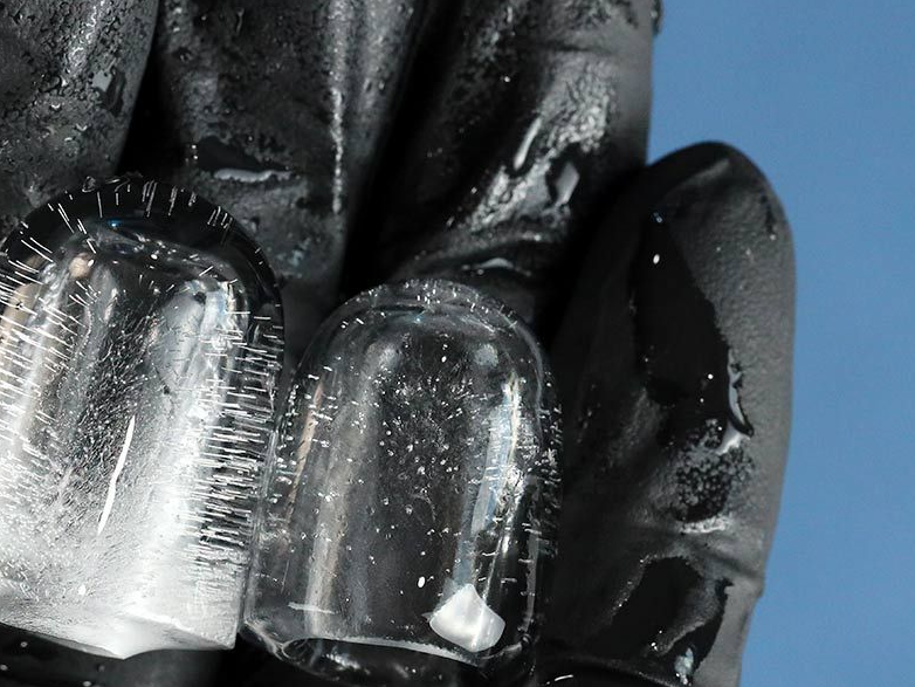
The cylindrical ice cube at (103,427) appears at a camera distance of 17.8 centimeters.
